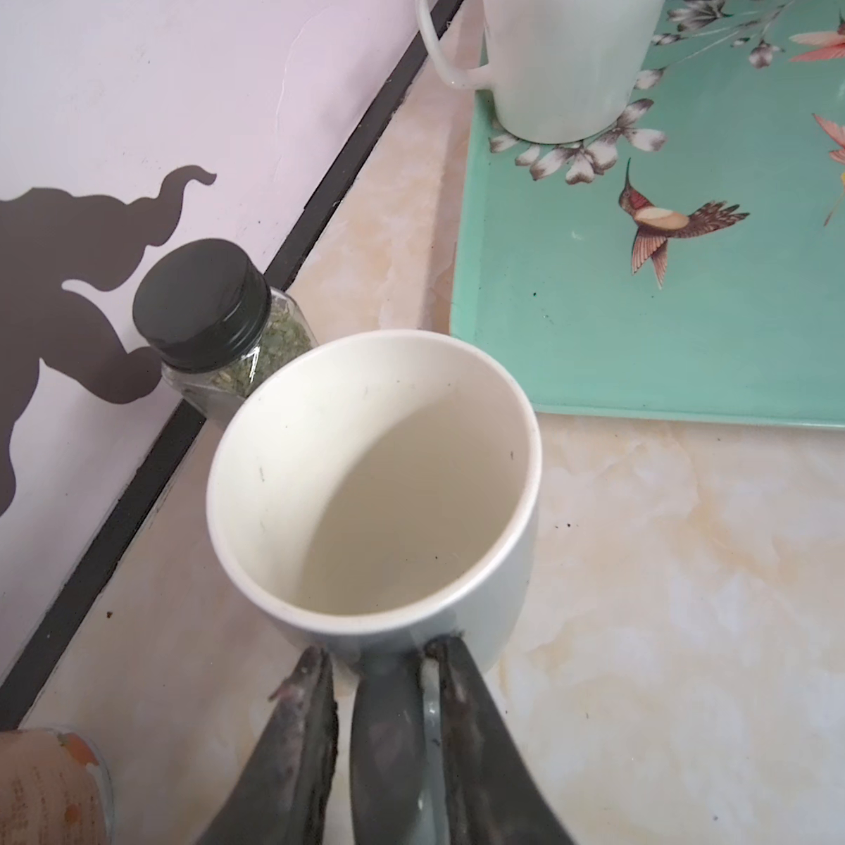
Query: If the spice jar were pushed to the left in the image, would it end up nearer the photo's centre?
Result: No
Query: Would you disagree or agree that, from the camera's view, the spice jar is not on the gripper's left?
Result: Disagree
